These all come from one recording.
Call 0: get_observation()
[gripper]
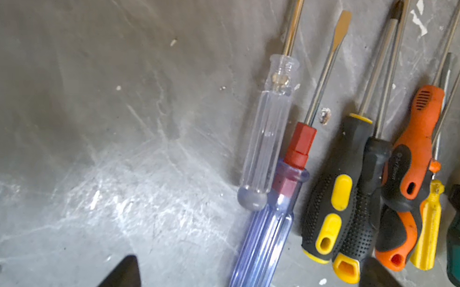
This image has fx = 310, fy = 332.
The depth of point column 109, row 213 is 149 mm.
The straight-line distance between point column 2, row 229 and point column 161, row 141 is 68 mm.
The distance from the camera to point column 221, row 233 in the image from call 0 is 181 mm.
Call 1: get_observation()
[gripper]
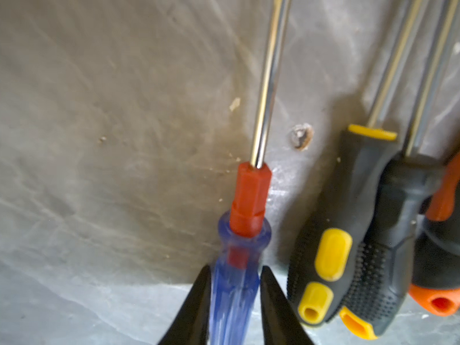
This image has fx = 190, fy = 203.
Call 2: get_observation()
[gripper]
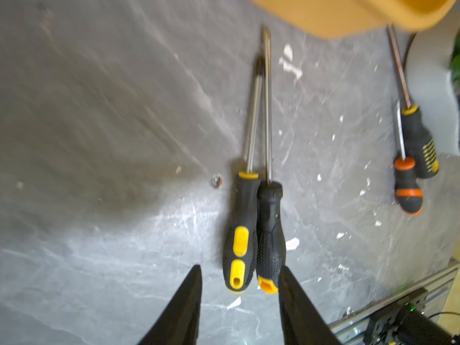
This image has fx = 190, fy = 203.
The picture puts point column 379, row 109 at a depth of 199 mm.
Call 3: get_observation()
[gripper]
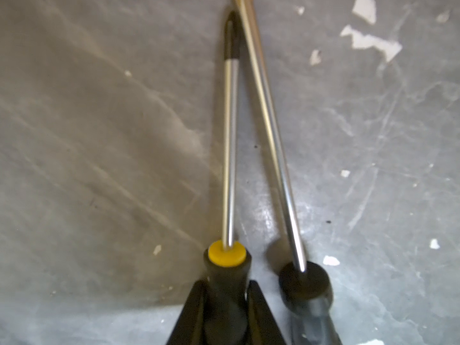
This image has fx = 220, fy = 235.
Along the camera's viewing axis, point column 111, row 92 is 65 mm out.
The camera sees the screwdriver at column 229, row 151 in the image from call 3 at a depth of 74 mm.
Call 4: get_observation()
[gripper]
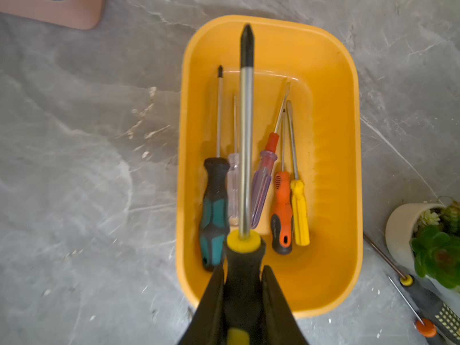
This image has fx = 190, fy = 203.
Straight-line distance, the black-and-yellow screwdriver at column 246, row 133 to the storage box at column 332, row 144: 172 mm.
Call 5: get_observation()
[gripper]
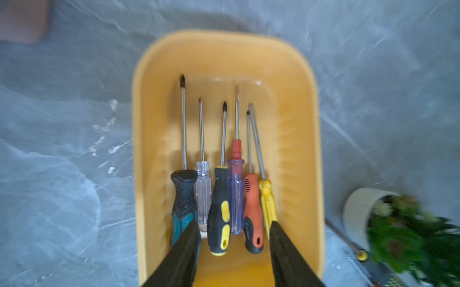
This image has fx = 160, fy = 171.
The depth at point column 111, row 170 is 179 mm.
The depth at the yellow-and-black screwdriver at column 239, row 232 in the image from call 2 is 137 mm.
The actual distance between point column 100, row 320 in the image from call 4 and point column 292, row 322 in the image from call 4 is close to 233 mm.
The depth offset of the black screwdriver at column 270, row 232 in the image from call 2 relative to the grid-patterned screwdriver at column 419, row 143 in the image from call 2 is -68 mm.
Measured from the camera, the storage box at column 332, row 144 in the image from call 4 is 210 mm away.
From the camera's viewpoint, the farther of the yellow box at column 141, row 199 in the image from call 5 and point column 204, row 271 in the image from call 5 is point column 204, row 271 in the image from call 5.
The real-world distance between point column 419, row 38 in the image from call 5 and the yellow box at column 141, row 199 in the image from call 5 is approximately 482 mm.
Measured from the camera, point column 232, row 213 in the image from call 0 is 181 mm away.
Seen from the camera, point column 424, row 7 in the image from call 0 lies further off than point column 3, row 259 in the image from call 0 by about 66 mm.
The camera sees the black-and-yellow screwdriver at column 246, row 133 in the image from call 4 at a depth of 78 mm.
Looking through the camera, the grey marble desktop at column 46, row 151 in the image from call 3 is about 68 mm away.
